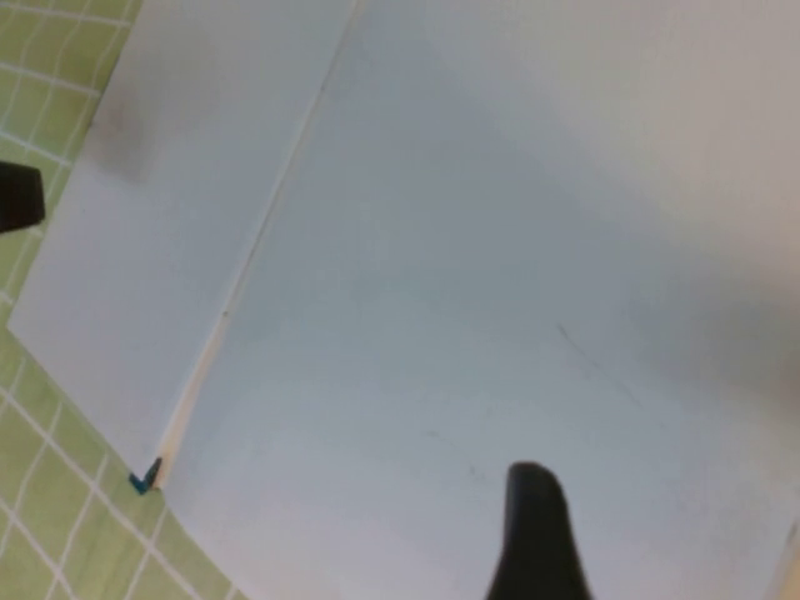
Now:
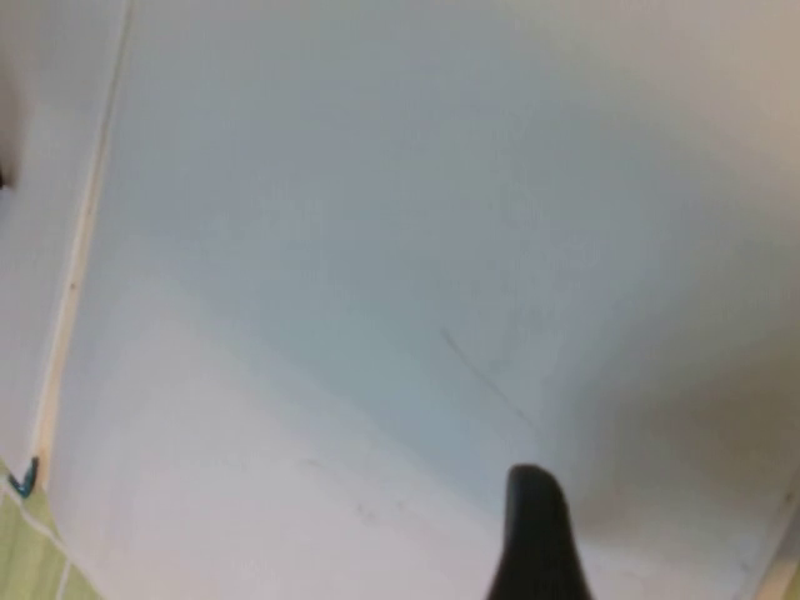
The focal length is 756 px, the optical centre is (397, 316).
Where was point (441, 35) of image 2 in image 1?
[532, 108]
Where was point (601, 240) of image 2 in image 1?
[642, 236]
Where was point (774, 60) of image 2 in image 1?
[763, 115]
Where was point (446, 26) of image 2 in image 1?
[536, 102]
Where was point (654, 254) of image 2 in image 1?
[680, 242]
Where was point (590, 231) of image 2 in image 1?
[634, 230]
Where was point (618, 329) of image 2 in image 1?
[652, 296]
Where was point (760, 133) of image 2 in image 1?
[754, 160]
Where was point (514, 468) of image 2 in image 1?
on the gripper
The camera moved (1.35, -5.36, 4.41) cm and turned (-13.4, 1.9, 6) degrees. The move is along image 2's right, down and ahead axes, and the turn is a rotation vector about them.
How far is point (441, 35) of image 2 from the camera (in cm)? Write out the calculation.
Match in image 1: (532, 108)
Lens distortion: small
Corrected for the turn = (532, 108) rotated by (13.4, -1.9, -6) degrees = (484, -111)
Parallax in y = -111 - 35 = -146 px
Pixels from centre = -111 - 316 = -427 px
Depth = (focal length * move down - pixels from centre * move ahead) / parallax = (756 * (-5.36) - (-427) * 4.41) / (-146) = (-4052.16 - (-1883.07)) / (-146) = -2169.09 / (-146) = 14.9 cm
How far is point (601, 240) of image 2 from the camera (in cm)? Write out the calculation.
Match in image 1: (642, 236)
Lens distortion: small
Corrected for the turn = (642, 236) rotated by (13.4, -1.9, -6) degrees = (608, 25)
Parallax in y = 25 - 240 = -215 px
Pixels from centre = 25 - 316 = -291 px
Depth = (focal length * move down - pixels from centre * move ahead) / parallax = (756 * (-5.36) - (-291) * 4.41) / (-215) = (-4052.16 - (-1283.31)) / (-215) = -2768.85 / (-215) = 12.9 cm
